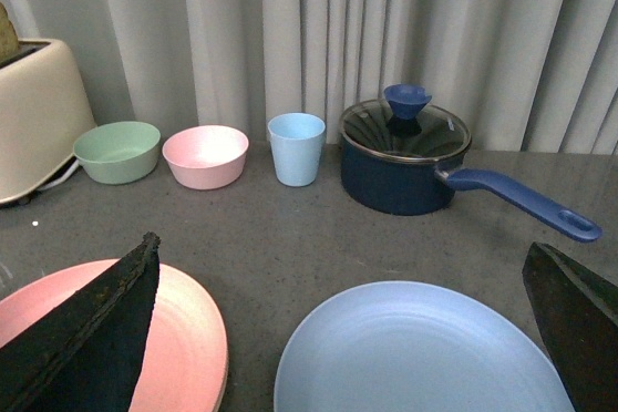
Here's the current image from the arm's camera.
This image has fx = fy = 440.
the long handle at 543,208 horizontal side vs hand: right
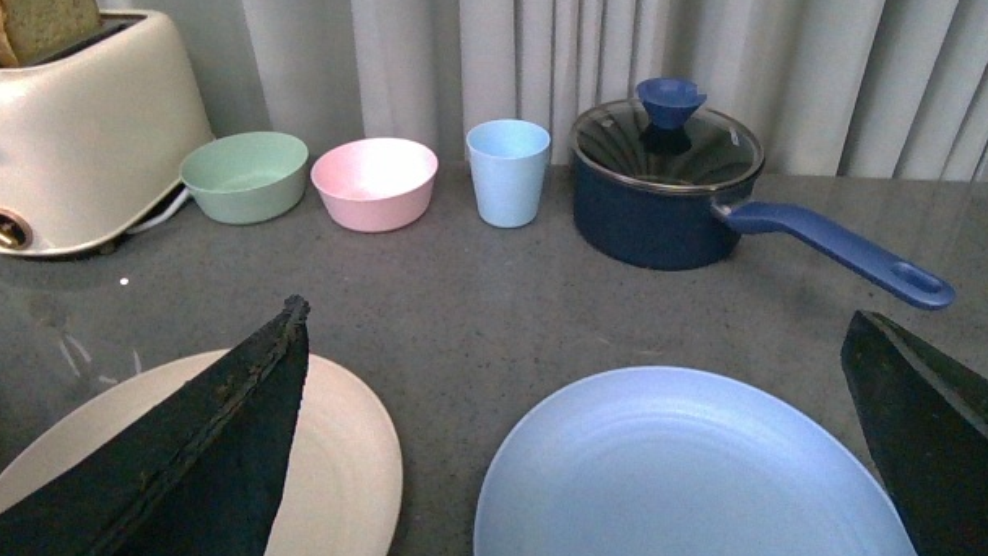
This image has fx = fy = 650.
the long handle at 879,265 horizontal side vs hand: right
